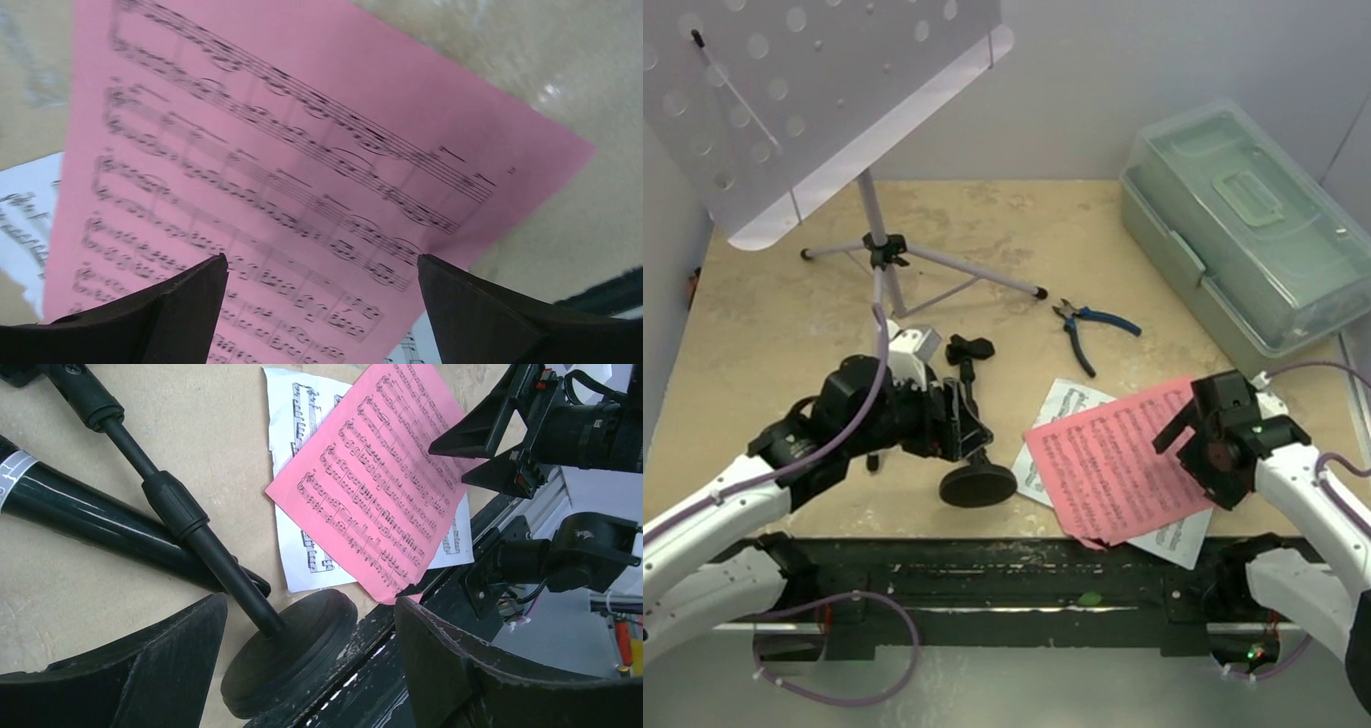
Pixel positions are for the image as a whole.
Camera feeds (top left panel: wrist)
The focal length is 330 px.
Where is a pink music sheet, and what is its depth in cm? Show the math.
Position in the image: (289, 152)
Edges: (64, 158), (531, 211)
Span in pixels = √((531 − 64)² + (211 − 158)²) = 470 px
True span ≈ 23.9 cm
Distance = focal length × true span ÷ span in pixels = 330 × 23.9 ÷ 470 = 16.8 cm
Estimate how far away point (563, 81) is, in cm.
12.1
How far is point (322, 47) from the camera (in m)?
0.133
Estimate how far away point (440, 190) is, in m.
0.147
